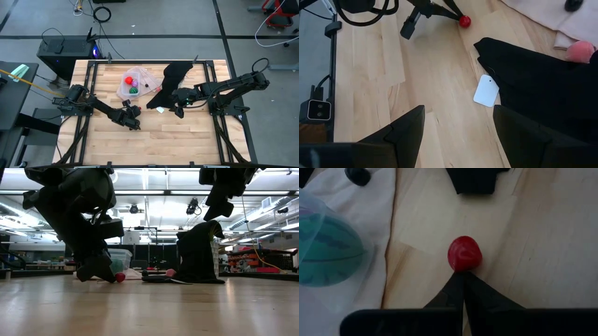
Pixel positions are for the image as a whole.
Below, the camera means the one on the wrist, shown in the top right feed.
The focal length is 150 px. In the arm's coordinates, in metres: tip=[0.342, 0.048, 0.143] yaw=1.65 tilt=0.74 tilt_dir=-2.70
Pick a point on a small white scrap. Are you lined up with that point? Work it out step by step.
Small white scrap: at (486, 91)
Spot straight below the gripper: (483, 125)
Error right in the image ≈ 0.011 m
Error up in the image ≈ 0.057 m
Image right, in the arm's axes = (cos(yaw), sin(yaw)) = (cos(1.65), sin(1.65)) = (-0.079, 0.997)
Image up, in the arm's axes = (-sin(yaw), cos(yaw)) = (-0.997, -0.079)
Move = error right × image right + error up × image up = 0.011 × (-0.079, 0.997) + 0.057 × (-0.997, -0.079) = (-0.058, 0.006) m
New position = tip + move = (0.342, 0.048) + (-0.058, 0.006) = (0.284, 0.054) m
Length of the move = √((-0.058)² + 0.006²) = 0.058 m
Lined up (within 0.02 m)? 0.058 ≥ 0.02, so no
